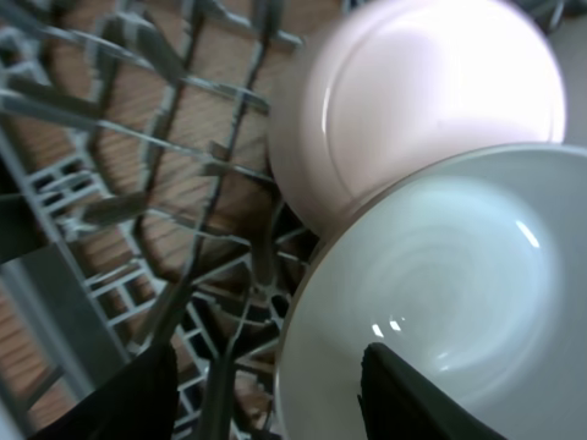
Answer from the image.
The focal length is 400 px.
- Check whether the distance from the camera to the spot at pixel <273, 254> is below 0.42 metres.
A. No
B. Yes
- B
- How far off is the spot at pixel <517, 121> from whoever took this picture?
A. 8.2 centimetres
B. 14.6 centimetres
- B
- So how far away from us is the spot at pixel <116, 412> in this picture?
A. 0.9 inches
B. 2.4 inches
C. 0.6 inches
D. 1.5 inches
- B
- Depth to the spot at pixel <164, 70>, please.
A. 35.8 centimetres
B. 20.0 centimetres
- B
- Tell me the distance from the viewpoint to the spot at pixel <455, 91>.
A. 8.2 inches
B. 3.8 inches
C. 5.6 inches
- C
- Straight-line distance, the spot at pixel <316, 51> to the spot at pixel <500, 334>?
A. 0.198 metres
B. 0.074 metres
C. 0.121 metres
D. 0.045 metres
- C
